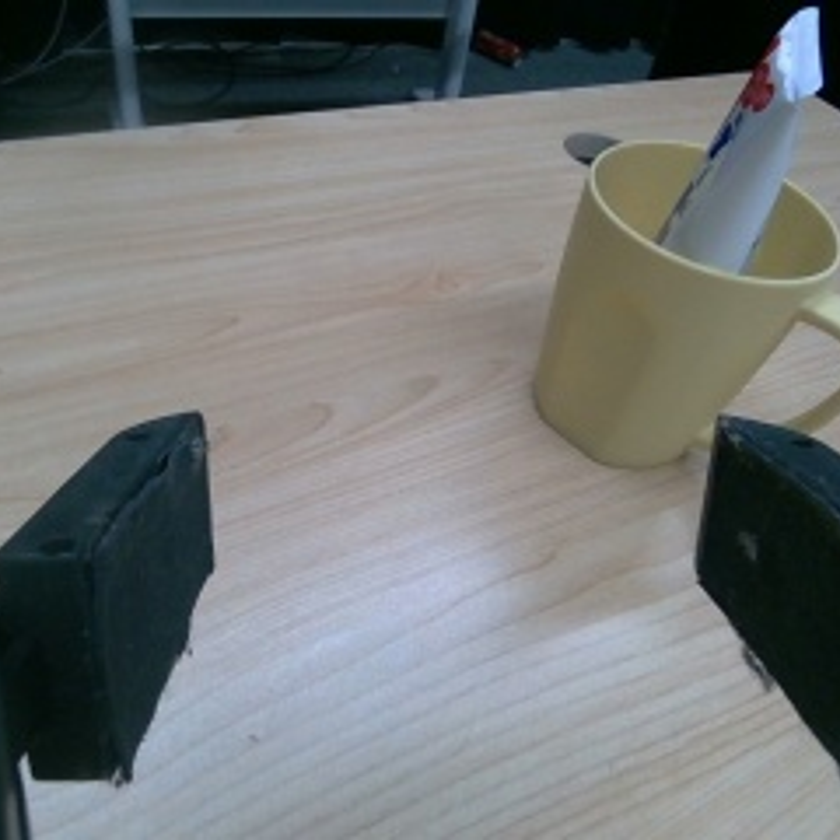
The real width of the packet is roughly 2.0 cm.
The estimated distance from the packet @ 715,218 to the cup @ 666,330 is 3.8 cm.
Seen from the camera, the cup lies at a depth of 24.9 cm.
